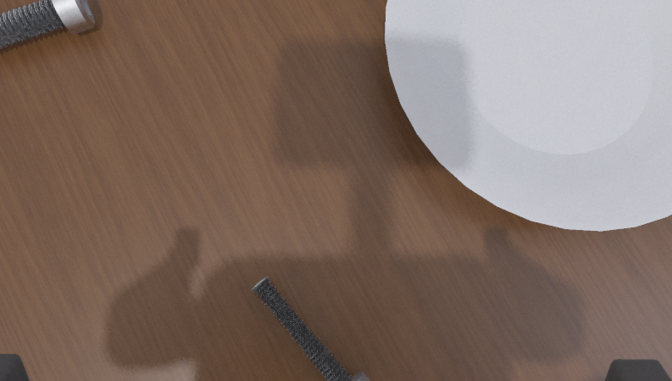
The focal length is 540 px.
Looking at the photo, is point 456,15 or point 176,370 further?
point 456,15

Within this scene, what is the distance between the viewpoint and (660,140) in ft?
0.673

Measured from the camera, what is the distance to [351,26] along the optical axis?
0.219 m

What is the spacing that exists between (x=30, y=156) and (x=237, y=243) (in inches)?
3.31

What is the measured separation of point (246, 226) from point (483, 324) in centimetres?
9.6

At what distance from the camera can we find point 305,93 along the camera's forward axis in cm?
21.2

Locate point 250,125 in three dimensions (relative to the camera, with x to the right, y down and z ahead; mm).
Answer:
(-33, -25, 209)

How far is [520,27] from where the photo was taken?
0.218 metres

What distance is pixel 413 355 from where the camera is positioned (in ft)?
0.641

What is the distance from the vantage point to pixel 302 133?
20.9 cm

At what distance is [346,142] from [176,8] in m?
0.088

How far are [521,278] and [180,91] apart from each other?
0.150 m

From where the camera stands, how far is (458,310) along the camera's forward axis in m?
0.199

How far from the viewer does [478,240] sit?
204 millimetres

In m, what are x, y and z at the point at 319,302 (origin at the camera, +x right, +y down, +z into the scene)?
(-0.006, 0.041, 0.197)
